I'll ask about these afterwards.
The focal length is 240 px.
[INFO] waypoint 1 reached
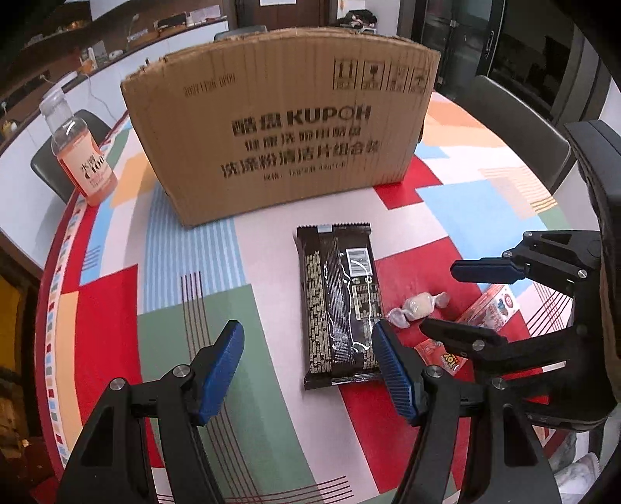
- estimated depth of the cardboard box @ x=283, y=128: 5.8 inches
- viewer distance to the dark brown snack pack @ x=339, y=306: 6.2 inches
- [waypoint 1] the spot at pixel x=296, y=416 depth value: 5.3 inches
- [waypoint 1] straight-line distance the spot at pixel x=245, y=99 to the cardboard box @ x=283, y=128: 1.4 inches
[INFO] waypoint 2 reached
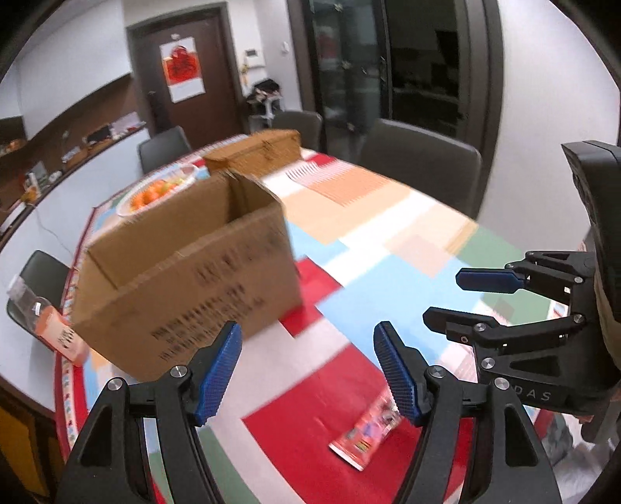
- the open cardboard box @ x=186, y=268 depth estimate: 6.8 inches
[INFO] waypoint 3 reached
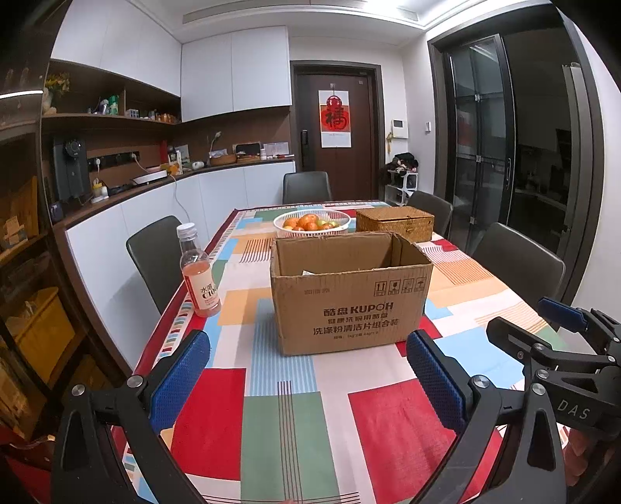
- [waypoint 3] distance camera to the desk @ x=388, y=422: 9.8 inches
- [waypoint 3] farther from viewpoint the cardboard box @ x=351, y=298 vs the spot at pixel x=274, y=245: The spot at pixel x=274, y=245
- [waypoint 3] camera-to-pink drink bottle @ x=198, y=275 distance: 16.8 inches
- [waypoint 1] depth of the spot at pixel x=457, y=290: 6.9 inches
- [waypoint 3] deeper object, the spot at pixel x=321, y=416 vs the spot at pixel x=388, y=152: The spot at pixel x=388, y=152
